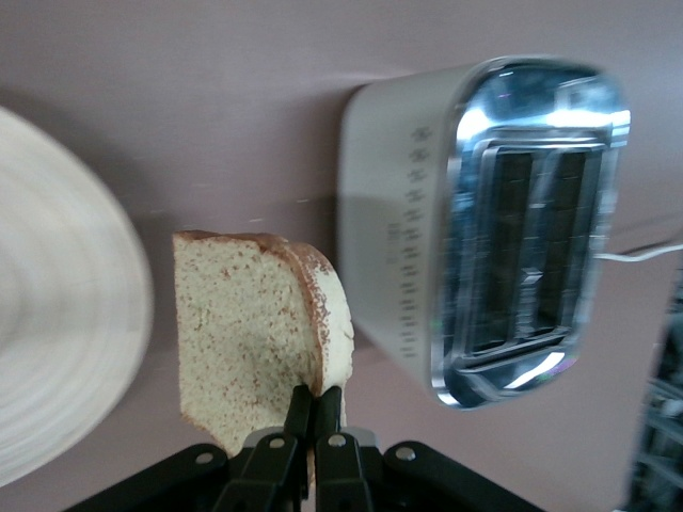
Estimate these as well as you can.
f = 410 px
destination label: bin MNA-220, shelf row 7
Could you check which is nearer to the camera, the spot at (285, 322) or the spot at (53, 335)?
The spot at (285, 322)

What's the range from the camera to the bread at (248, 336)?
Approx. 17 centimetres

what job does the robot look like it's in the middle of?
probably making toast

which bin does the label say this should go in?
MNA-220

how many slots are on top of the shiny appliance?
two

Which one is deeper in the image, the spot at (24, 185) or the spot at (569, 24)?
The spot at (569, 24)

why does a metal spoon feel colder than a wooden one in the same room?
metal conducts heat away from your hand faster than wood does.

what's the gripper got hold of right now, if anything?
it's gripping a slice of bread.

